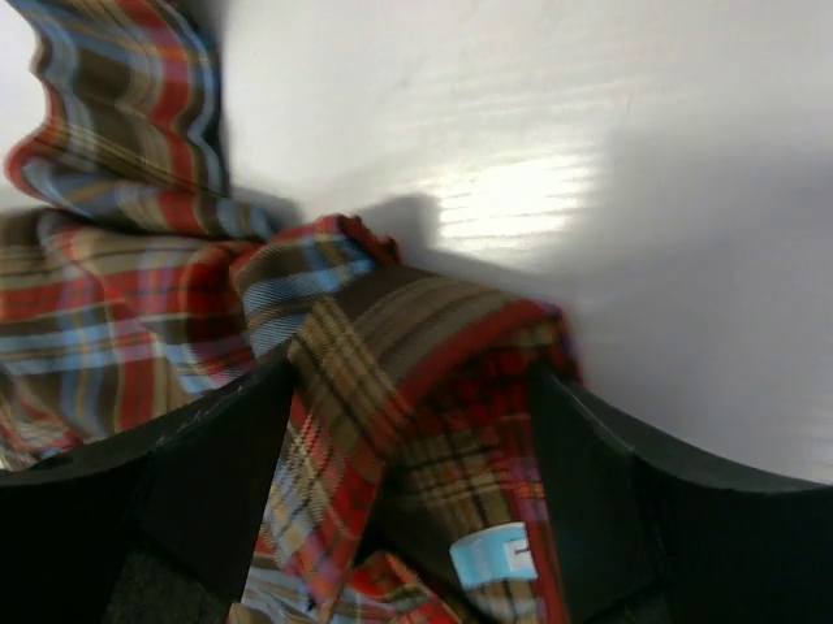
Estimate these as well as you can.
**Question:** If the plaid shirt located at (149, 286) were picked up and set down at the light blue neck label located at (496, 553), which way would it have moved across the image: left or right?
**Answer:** right

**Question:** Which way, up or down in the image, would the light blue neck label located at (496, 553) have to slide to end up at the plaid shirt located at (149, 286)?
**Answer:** up

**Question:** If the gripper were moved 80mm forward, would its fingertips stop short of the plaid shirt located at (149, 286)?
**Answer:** nope

